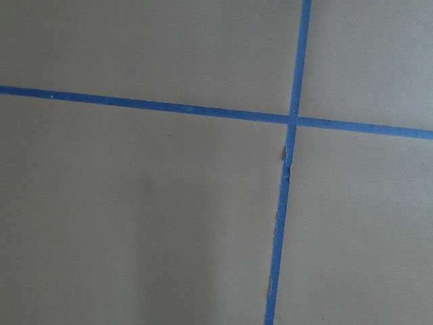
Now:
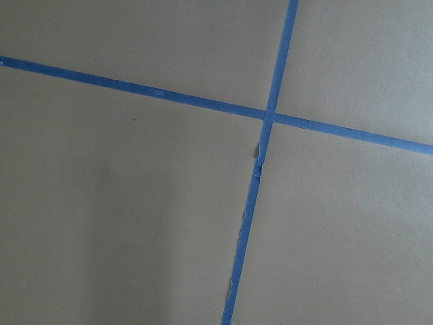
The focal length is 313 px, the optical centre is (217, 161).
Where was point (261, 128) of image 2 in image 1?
[286, 132]
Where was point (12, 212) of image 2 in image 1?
[68, 227]
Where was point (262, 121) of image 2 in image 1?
[286, 125]
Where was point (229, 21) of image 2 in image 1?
[247, 37]
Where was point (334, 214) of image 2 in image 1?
[365, 208]
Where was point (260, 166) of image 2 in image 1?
[289, 167]
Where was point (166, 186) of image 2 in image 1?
[202, 193]
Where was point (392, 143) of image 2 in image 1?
[416, 135]
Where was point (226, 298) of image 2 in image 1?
[268, 296]
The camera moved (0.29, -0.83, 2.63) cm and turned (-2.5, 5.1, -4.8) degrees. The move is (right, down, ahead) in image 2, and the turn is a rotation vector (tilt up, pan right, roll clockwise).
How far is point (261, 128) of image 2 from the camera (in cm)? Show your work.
In image 1: (286, 132)
Lens distortion: small
Without the rotation = (286, 132) rotated by (2.5, -5.1, 4.8) degrees = (260, 123)
Disparity in y = 123 - 128 = -5 px, too small to triangulate
Depth: about 33.7 cm
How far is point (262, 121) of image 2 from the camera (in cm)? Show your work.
In image 1: (286, 125)
Lens distortion: small
Without the rotation = (286, 125) rotated by (2.5, -5.1, 4.8) degrees = (261, 116)
Disparity in y = 116 - 121 = -5 px, too small to triangulate
Depth: about 33.7 cm
